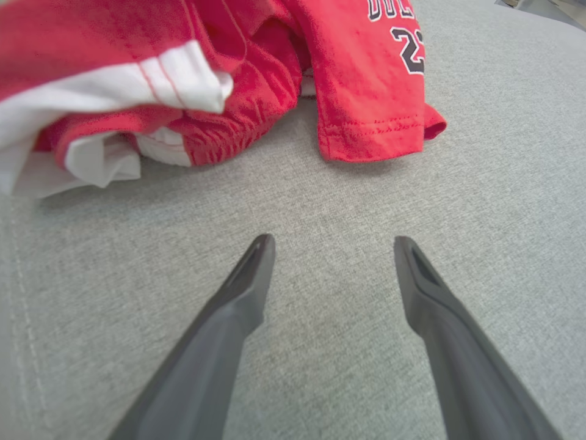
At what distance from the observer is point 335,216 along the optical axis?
5.40 inches

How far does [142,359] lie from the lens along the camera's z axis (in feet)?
0.345

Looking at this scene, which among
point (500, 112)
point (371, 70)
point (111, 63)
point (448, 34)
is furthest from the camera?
point (448, 34)

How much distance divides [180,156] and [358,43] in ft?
0.308

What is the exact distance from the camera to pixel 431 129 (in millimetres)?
170

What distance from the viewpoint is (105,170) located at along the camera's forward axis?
4.47 inches

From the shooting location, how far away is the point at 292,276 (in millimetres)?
120

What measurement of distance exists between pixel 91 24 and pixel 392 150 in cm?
12.0

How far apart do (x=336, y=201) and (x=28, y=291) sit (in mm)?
122

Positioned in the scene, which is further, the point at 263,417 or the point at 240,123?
the point at 240,123

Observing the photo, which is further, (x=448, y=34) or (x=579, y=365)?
(x=448, y=34)

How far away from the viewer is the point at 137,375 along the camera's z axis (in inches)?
4.06

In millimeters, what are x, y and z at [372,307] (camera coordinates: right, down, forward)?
(32, 35, 118)

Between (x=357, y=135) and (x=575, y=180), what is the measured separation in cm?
17.9

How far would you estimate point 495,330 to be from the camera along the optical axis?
123 mm

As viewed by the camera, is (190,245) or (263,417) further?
(190,245)

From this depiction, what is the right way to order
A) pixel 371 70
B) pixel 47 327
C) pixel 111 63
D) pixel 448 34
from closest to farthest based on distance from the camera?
pixel 111 63
pixel 47 327
pixel 371 70
pixel 448 34

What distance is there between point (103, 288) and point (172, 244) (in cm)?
2.8

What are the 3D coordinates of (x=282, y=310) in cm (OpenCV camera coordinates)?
(-0.4, 3.4, 11.3)

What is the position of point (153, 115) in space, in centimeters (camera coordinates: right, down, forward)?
(-4.2, -3.2, 9.4)

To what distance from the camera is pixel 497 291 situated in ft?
0.439

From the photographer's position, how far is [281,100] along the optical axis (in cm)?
13.6
